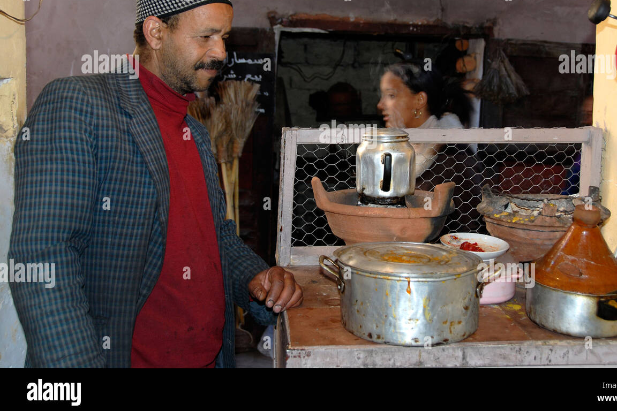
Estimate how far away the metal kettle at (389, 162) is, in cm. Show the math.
Edge pixels: (385, 128), (386, 206)
Real size ~ 30.5 cm
Size in the image = sqrt((386 - 385)**2 + (206 - 128)**2) = 78 px
Focal length ~ 510 px
Distance = focal length * real size / size in the image = 510 * 30.5 / 78 = 199.4 cm
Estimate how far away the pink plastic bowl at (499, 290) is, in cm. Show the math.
Edge pixels: (482, 292), (514, 292)
Real size ~ 12.4 cm
Size in the image = 514 - 482 = 32 px
Distance = focal length * real size / size in the image = 510 * 12.4 / 32 = 197.6 cm
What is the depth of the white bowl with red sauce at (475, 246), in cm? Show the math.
Edge pixels: (444, 235), (503, 254)
Real size ~ 26.4 cm
Size in the image = sqrt((503 - 444)**2 + (254 - 235)**2) = 62 px
Distance = focal length * real size / size in the image = 510 * 26.4 / 62 = 217.2 cm
